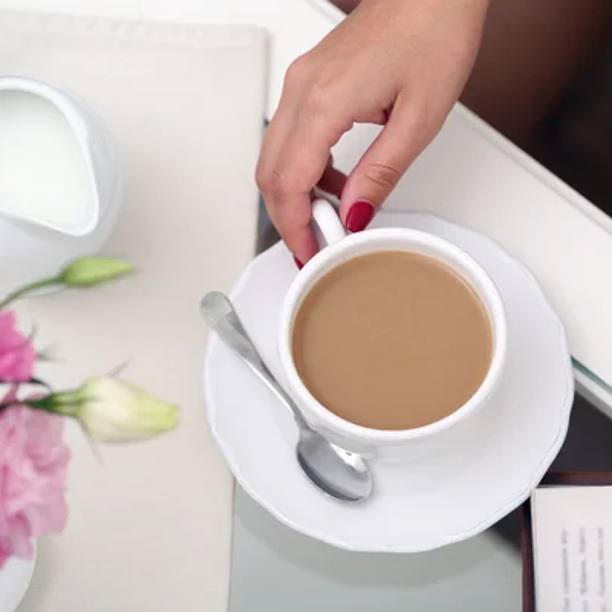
Width-wise, the white saucer at [416, 487] comes in at 15.0 centimetres.
Width-wise, the white coffee cup comes in at 9.1 centimetres.
The overall length of the silver spoon works out to 10.7 centimetres.
